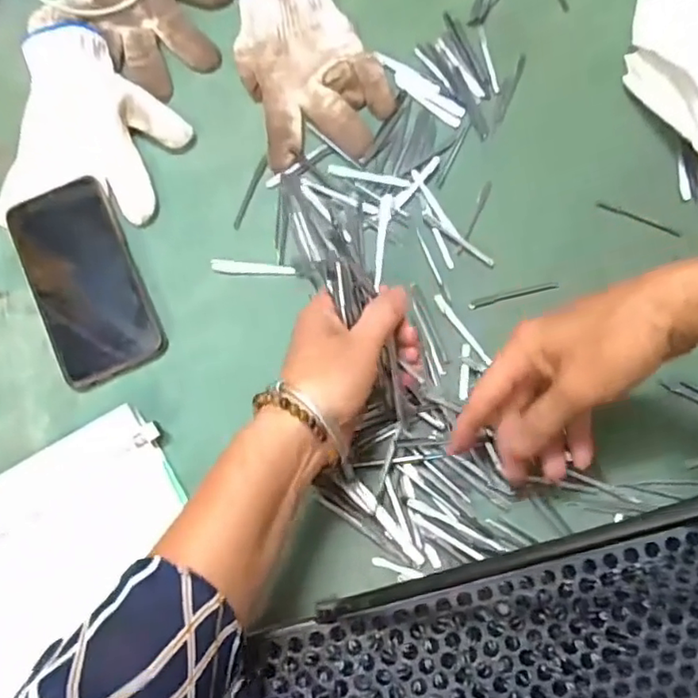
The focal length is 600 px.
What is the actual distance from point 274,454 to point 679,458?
0.913 feet

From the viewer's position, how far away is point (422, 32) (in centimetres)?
52.9

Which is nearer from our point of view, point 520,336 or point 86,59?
point 520,336

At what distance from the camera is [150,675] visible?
0.235 metres

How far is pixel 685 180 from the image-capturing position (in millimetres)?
457

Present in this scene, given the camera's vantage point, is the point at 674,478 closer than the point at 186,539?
No

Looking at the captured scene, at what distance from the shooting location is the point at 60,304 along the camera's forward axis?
0.468 meters

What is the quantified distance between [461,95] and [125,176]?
282mm

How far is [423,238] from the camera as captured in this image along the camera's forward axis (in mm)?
462

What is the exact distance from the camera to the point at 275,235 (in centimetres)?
47.6

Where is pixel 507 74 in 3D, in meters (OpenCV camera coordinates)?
(0.133, -0.228, 0.504)

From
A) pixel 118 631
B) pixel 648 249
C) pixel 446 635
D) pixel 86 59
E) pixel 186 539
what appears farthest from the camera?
pixel 86 59

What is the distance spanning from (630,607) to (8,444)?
0.421 metres

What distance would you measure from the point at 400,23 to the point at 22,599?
0.540 m

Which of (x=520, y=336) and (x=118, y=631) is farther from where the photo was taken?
(x=520, y=336)

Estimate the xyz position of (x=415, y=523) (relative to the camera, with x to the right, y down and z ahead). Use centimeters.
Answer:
(4.4, 11.6, 38.9)

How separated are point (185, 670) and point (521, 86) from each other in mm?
483

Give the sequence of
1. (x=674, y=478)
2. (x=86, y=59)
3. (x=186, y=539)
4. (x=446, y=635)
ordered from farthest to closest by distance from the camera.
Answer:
(x=86, y=59) → (x=674, y=478) → (x=446, y=635) → (x=186, y=539)

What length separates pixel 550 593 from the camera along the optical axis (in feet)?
1.013

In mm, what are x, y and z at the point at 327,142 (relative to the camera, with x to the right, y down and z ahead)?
(-17, -168, 498)

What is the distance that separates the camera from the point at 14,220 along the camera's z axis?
0.495 metres

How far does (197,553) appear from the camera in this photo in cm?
26.5

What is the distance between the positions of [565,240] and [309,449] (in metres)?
0.272
